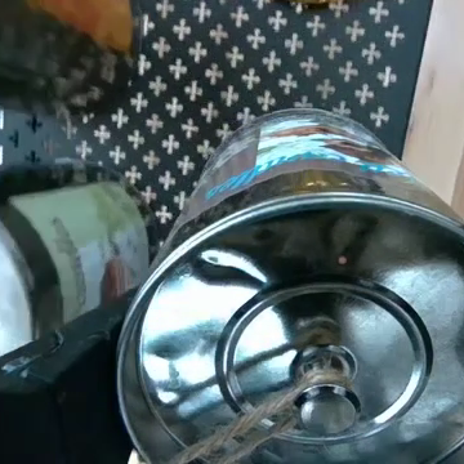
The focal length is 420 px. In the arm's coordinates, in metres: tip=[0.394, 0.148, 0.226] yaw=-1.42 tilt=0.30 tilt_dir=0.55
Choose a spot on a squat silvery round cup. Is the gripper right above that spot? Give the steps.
Squat silvery round cup: pixel (330, 321)
Spot straight below the gripper: (313, 310)
Error right in the picture ~ 0.004 m
Error up in the picture ~ 0.007 m (as if seen from straight overhead; perspective puts the point's pixel below the landing spot)
Picture right, in the arm's axes = (cos(yaw), sin(yaw)) = (cos(-1.42), sin(-1.42)) = (0.150, -0.989)
Picture up, in the arm's axes = (-sin(yaw), cos(yaw)) = (0.989, 0.150)
Move = error right * picture right + error up * picture up = 0.004 * (0.150, -0.989) + 0.007 * (0.989, 0.150) = (0.008, -0.003) m
New position = tip + move = (0.394, 0.148) + (0.008, -0.003) = (0.402, 0.145) m
Distance to move = sqrt(0.008**2 + (-0.003)**2) = 0.009 m
Lined up (within 0.02 m)? 0.009 < 0.02, so yes
